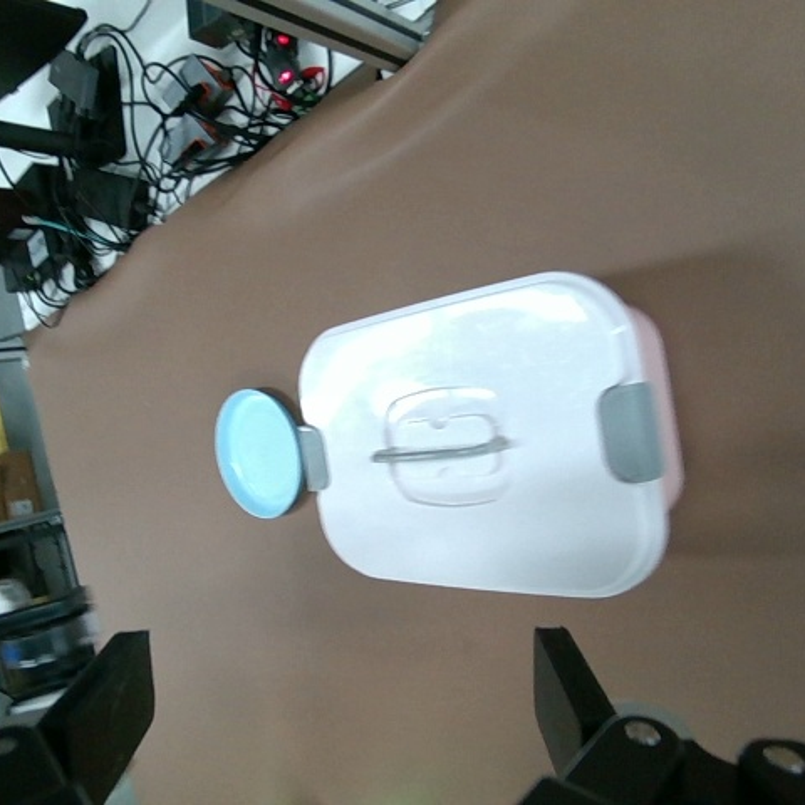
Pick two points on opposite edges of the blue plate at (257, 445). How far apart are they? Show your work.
True size ≈ 18.1 cm
Opposite edges: (249, 390), (266, 516)
Size in the image = √((266 − 249)² + (516 − 390)²) = 127 px
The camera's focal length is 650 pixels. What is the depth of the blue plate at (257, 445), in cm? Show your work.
Depth = focal length × true size ÷ size in the image = 650 × 18.1 ÷ 127 = 92.6 cm
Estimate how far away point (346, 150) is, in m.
0.754
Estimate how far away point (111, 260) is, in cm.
113.3
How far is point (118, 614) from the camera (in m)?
1.316
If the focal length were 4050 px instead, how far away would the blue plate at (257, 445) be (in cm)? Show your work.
Depth = focal length × true size ÷ size in the image = 4050 × 18.1 ÷ 127 = 577.2 cm
